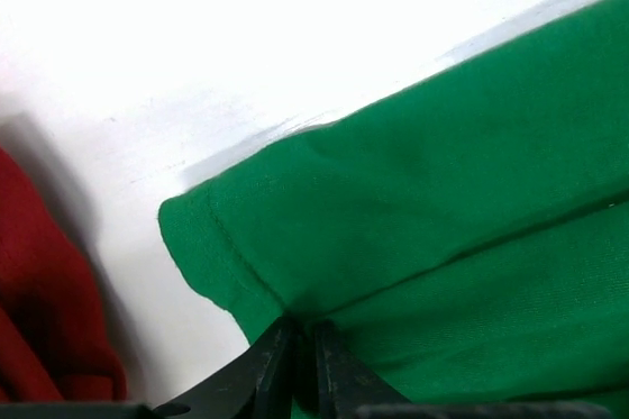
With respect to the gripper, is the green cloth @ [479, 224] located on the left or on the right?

Right

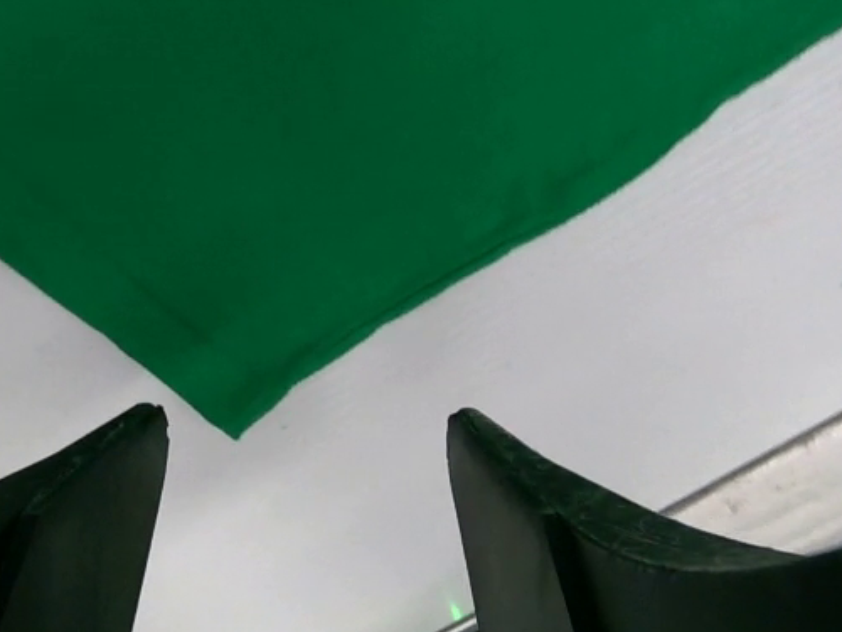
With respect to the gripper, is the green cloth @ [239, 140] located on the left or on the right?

Left

